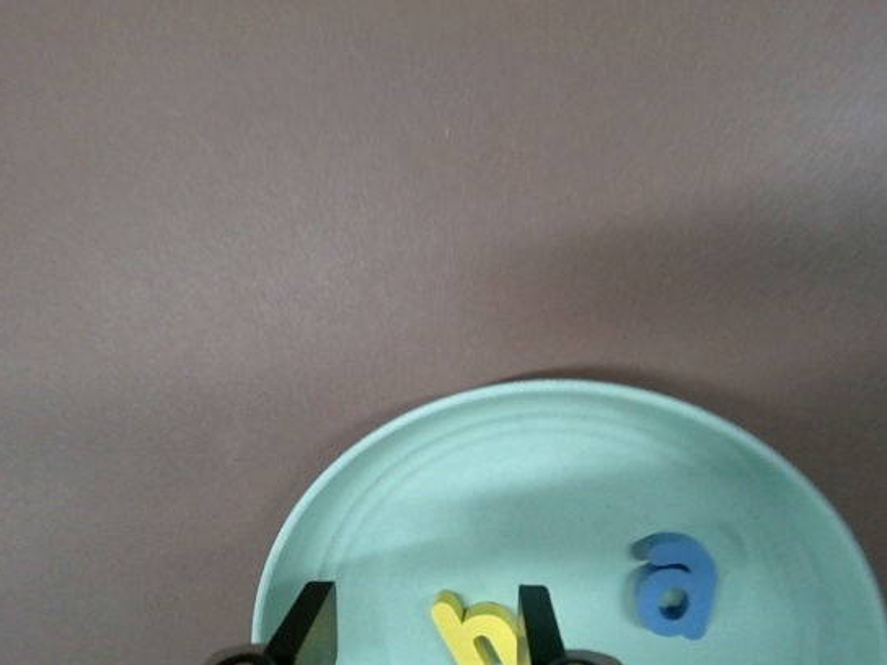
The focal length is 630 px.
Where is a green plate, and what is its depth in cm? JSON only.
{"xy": [494, 489], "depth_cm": 21.3}
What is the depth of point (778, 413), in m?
0.201
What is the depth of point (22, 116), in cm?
21.0
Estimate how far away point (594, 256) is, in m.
0.198
